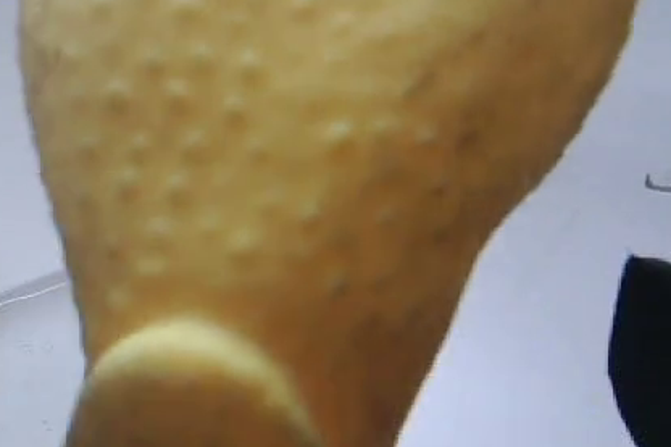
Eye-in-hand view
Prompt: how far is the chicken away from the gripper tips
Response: 56 millimeters from the fingertips.

